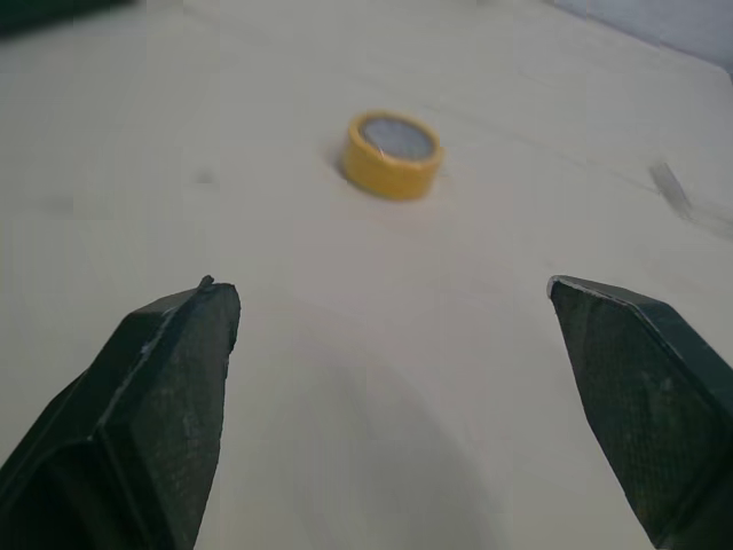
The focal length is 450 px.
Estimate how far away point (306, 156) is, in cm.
21.8
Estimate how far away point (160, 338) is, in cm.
6.5
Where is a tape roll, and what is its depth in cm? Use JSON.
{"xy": [392, 152], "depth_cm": 20.6}
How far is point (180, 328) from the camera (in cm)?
6.9
